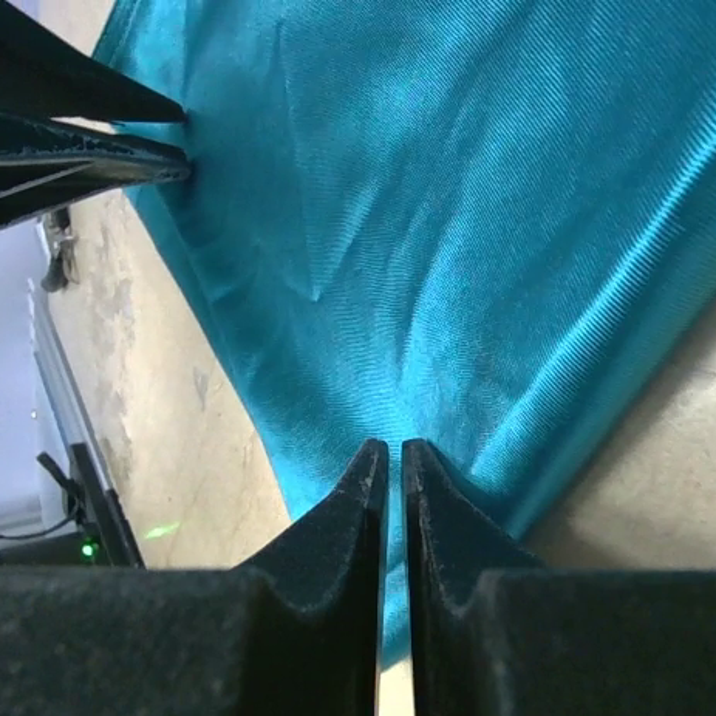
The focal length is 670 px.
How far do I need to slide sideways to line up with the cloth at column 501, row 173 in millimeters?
right by 19 mm

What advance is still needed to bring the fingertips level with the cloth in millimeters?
roughly 22 mm

